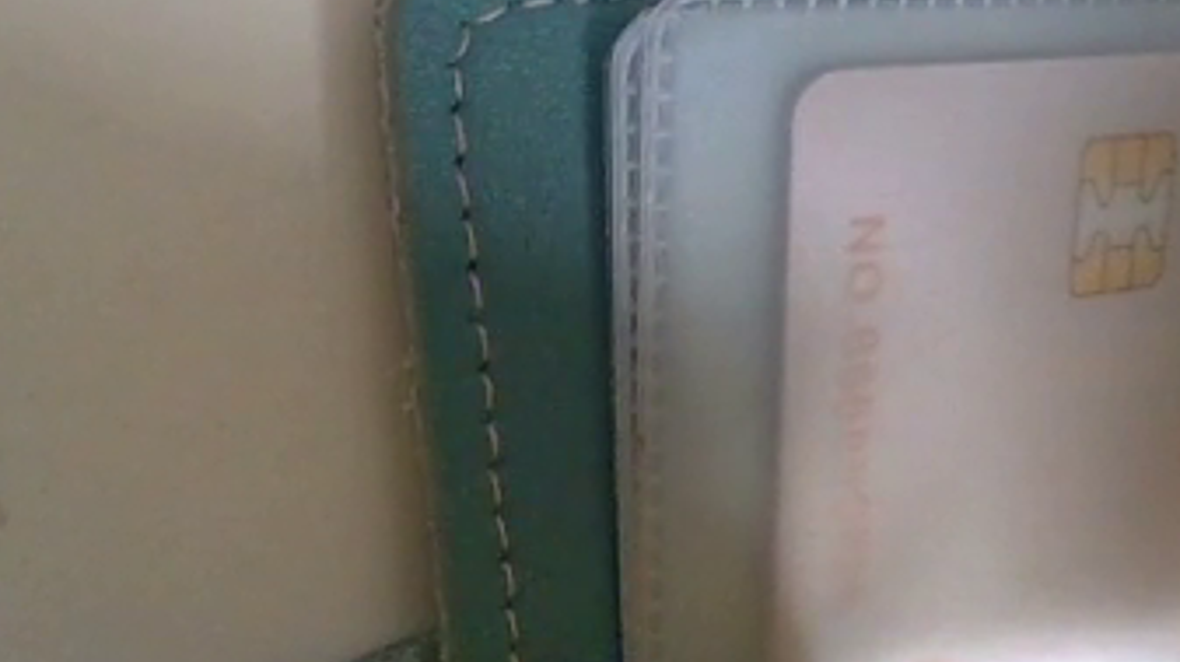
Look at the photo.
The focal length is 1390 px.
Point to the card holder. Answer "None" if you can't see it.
(519, 383)

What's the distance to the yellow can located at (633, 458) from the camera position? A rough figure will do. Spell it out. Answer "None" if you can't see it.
None

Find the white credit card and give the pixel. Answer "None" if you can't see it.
(1003, 383)

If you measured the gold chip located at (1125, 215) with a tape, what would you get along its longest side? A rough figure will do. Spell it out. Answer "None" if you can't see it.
One centimetre.

